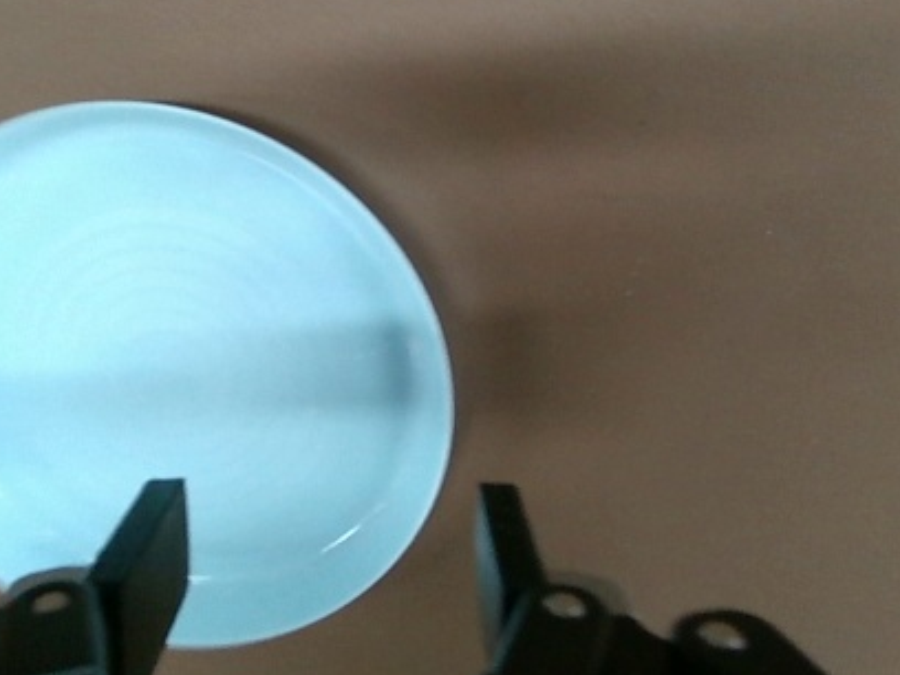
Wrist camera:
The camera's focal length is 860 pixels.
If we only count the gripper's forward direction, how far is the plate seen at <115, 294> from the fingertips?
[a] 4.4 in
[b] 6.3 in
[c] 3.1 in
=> [a] 4.4 in
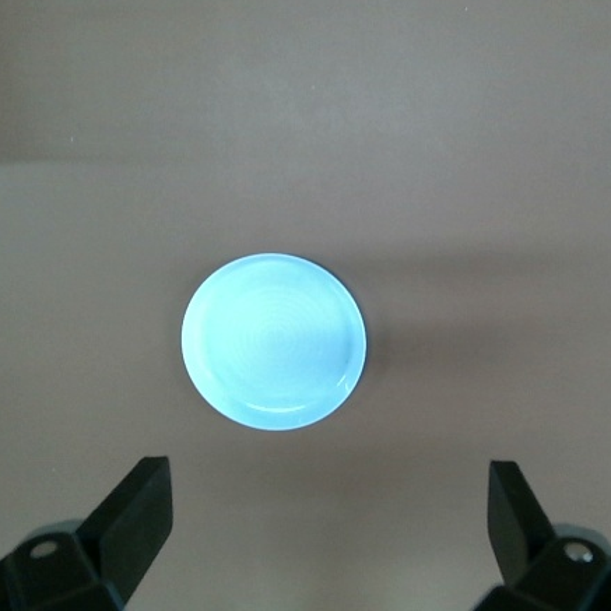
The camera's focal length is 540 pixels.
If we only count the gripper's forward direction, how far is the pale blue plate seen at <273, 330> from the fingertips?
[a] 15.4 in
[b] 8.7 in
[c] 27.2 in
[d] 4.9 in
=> [a] 15.4 in
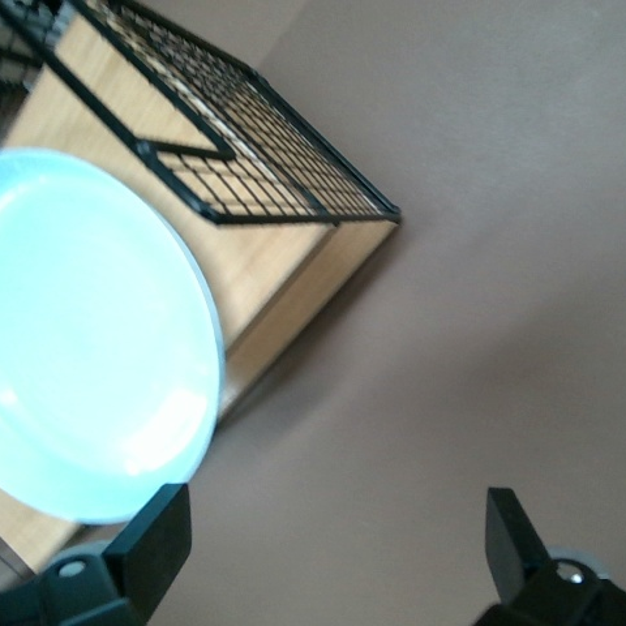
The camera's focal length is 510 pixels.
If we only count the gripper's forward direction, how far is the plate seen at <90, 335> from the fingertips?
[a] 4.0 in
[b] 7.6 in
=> [a] 4.0 in
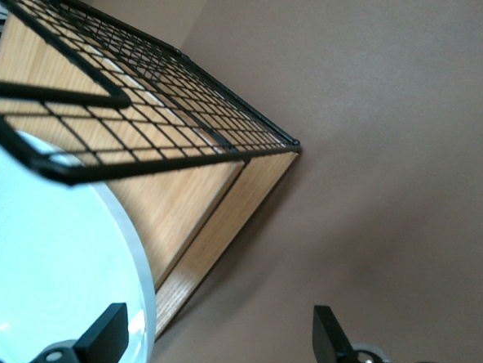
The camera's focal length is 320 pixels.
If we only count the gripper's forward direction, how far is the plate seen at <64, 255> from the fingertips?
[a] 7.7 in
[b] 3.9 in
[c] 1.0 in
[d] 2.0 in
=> [c] 1.0 in
